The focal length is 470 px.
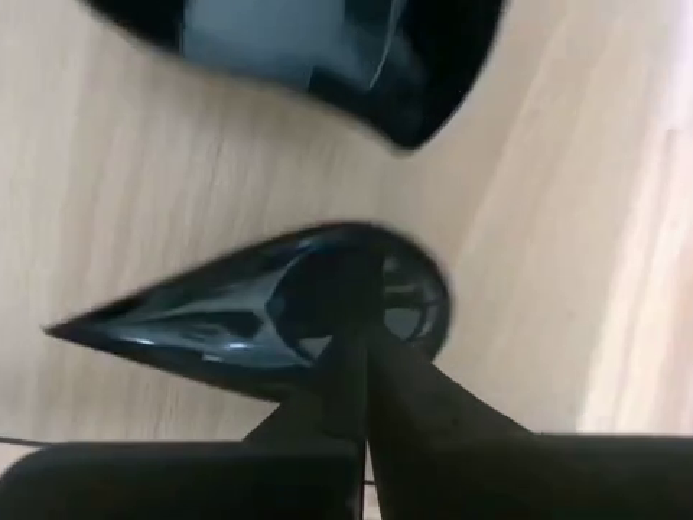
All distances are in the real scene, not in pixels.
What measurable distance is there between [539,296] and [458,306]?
27 mm

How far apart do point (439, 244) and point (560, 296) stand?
0.044 meters

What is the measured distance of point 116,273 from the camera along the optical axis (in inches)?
4.92

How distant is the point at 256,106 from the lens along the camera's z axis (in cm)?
12.6

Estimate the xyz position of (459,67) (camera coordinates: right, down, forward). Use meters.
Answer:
(0.024, -0.041, 0.101)

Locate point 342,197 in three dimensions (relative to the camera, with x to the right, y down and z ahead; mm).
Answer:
(-1, -18, 134)

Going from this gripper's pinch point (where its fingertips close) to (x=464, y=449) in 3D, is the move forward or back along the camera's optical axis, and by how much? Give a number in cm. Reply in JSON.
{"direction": "back", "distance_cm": 5.5}

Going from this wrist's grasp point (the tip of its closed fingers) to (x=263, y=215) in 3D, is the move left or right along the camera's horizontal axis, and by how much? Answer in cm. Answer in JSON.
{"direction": "left", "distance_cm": 2.7}

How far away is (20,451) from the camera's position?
12.5 centimetres

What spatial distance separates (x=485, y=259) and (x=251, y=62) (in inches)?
3.47

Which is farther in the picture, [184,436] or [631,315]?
[631,315]

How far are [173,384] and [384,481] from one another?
0.074m

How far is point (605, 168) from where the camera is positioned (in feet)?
0.491

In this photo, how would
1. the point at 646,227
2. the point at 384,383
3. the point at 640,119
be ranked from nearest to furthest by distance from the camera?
the point at 384,383, the point at 640,119, the point at 646,227

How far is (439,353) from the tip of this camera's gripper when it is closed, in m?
0.040

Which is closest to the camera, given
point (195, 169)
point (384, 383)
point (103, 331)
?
point (384, 383)

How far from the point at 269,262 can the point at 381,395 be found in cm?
4.4

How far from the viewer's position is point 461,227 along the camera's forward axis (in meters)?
0.141

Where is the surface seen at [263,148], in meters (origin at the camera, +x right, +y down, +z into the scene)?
(-0.023, -0.031, 0.128)

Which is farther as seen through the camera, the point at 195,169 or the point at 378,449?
the point at 195,169

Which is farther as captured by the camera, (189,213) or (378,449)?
(189,213)

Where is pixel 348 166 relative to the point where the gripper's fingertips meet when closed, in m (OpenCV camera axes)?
(-0.003, -0.046, 0.024)

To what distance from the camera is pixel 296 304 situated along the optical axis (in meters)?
0.109

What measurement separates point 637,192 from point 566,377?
221mm

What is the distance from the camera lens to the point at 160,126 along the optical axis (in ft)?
0.401

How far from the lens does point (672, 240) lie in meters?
0.327

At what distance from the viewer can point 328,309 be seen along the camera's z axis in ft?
0.364
